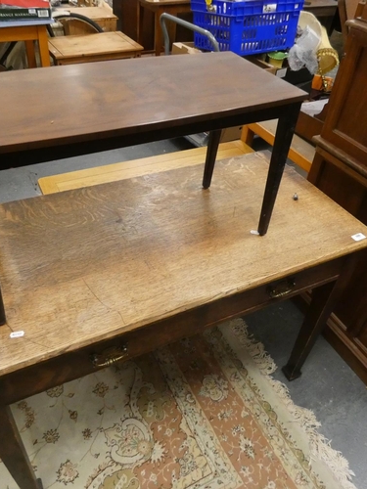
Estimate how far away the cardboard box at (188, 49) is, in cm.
268.6
